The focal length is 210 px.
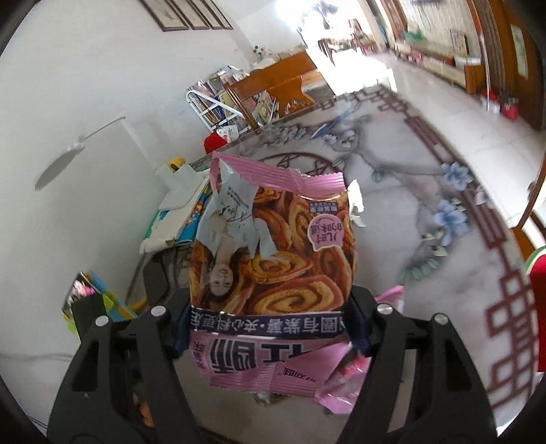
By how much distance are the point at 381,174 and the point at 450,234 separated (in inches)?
6.52

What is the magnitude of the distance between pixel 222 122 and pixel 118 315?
109.6 cm

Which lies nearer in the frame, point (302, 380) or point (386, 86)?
point (302, 380)

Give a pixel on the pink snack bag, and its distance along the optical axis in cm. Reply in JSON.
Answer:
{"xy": [273, 263], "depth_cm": 8.7}

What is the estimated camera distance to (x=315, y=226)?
3.61 inches

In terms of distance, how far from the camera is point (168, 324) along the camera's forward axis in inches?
2.79

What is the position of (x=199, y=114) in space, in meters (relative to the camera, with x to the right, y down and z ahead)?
(-0.418, -0.583, 1.077)

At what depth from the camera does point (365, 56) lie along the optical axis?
123.06 inches

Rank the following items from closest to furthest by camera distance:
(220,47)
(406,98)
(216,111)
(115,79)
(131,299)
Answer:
(406,98)
(131,299)
(115,79)
(216,111)
(220,47)

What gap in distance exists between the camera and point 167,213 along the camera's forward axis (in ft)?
2.067

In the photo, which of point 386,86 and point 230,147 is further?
point 230,147

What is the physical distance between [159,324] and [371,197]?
32.8 cm

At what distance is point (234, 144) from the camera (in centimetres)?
75.2

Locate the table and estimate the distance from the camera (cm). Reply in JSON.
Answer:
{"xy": [427, 219], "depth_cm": 23.7}

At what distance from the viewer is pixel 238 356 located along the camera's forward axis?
75 millimetres

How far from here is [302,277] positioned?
0.085 m

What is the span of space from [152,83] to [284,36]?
2.982 m

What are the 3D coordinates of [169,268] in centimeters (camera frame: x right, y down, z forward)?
(-25.6, 13.6, 47.0)

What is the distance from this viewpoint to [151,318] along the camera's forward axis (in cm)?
6.8
